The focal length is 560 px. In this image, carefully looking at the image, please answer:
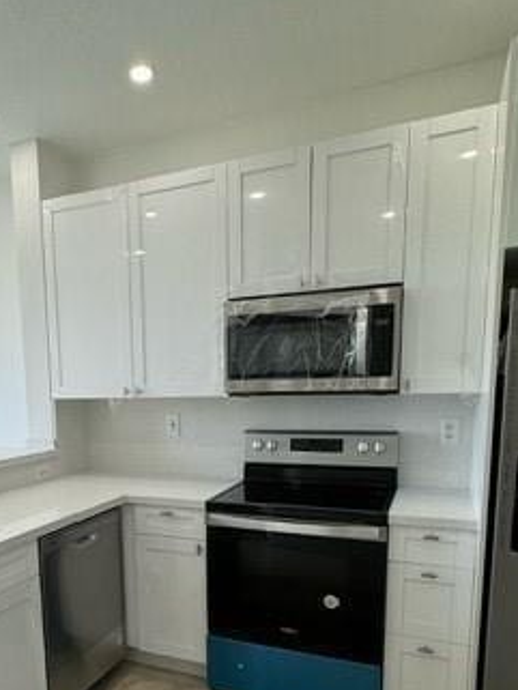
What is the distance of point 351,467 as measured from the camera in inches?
110

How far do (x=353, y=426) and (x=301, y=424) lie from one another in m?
0.26

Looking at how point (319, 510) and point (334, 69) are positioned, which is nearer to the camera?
point (319, 510)

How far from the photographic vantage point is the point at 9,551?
1.85 m

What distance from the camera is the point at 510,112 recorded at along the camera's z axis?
2.20 metres

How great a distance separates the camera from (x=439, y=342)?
8.26ft

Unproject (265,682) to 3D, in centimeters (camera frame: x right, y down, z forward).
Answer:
(4, 152, 230)

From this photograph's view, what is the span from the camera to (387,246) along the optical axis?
8.50ft

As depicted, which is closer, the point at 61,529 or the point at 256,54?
the point at 61,529

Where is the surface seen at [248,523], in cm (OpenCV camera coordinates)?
(-4, 78, 235)

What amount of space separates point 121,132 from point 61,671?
2.75 m

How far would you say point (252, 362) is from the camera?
2.65m

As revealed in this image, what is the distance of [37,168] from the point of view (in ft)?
10.5

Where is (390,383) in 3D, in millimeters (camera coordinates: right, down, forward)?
(526, 190, 2472)

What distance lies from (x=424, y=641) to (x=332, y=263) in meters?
1.62

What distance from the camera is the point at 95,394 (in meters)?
2.97

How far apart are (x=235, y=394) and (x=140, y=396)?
53cm

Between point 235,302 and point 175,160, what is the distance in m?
1.07

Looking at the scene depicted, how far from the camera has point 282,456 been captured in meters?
2.90

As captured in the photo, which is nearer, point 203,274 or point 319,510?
point 319,510

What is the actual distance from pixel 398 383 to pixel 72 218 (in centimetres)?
186
